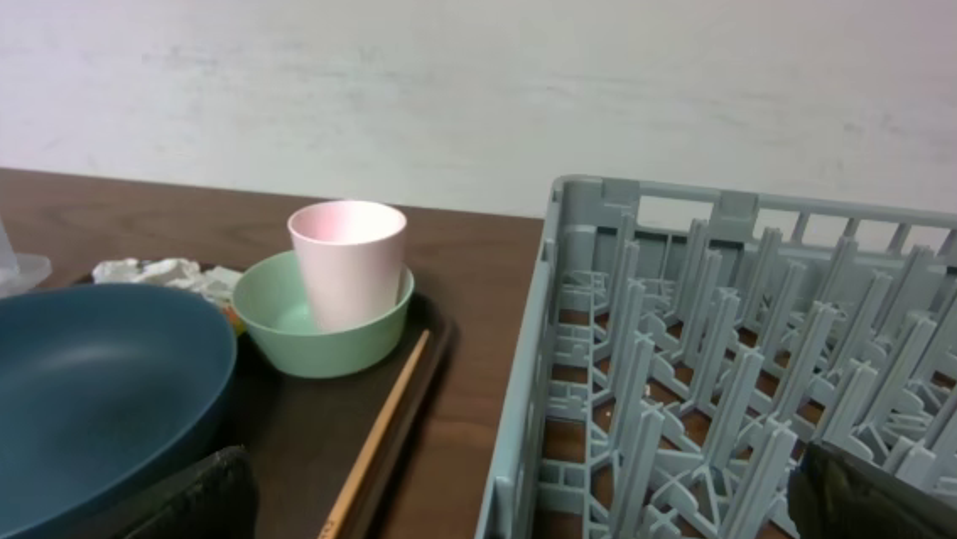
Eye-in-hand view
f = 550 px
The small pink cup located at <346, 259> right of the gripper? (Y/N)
N

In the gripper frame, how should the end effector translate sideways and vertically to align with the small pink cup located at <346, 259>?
left: 105 mm and down: 51 mm

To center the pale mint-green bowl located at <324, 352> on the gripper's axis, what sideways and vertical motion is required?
left: 119 mm and down: 103 mm

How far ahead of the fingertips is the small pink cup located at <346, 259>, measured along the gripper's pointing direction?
242 mm

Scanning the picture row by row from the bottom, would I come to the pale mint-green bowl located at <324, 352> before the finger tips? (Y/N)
N

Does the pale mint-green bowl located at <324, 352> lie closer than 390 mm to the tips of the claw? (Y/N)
Y

